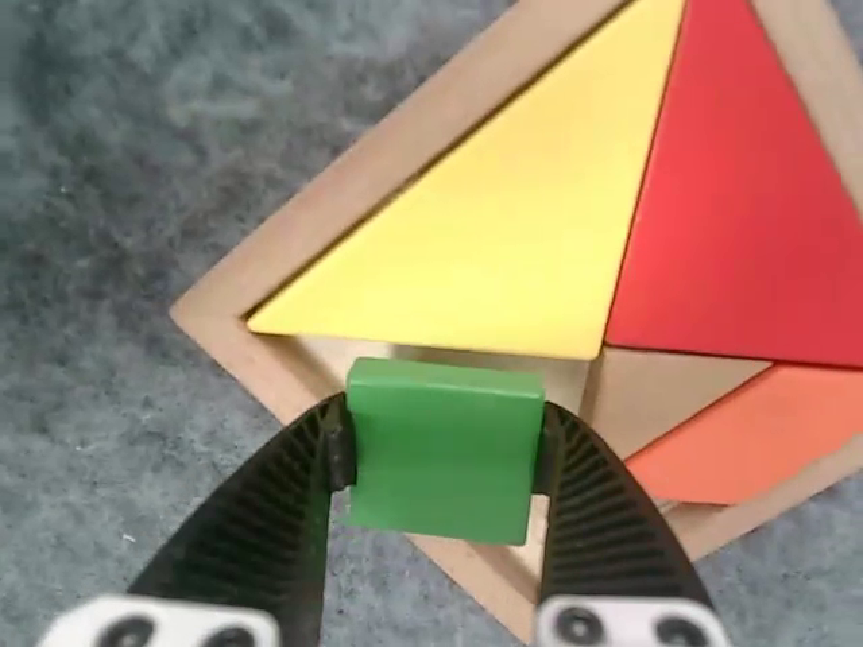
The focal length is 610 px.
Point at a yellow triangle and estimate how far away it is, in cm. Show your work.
Location: (519, 241)
Edge pixels: (454, 150), (603, 331)
Apparent size = √((603 - 454)² + (331 - 150)²) = 234 px
Physical size ≈ 4.7 cm
Depth = focal length · physical size / apparent size = 610 · 4.7 / 234 = 12.3 cm
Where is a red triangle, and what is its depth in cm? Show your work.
Location: (735, 202)
Edge pixels: (734, 355), (763, 31)
Apparent size = √((763 - 734)² + (355 - 31)²) = 325 px
Physical size ≈ 6.1 cm
Depth = focal length · physical size / apparent size = 610 · 6.1 / 325 = 11.4 cm
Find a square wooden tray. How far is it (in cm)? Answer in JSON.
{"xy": [233, 290], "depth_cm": 12.0}
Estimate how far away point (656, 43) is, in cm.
10.2
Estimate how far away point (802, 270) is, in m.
0.120
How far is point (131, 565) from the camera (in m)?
0.160
